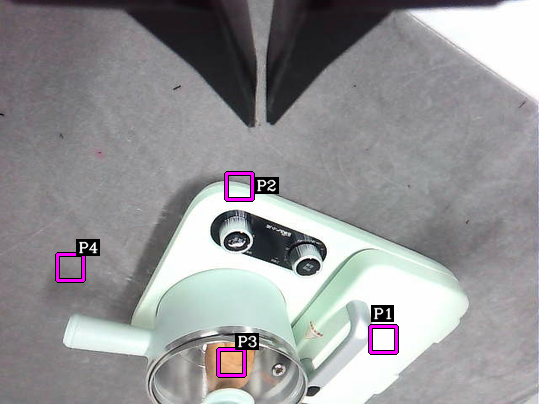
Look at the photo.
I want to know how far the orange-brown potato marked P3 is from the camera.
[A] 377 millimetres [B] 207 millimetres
[A] 377 millimetres

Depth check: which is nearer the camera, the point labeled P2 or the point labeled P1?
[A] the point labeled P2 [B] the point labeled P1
[A] the point labeled P2

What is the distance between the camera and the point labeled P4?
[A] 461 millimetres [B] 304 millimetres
[A] 461 millimetres

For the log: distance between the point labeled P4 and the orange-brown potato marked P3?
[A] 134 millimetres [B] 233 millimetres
[B] 233 millimetres

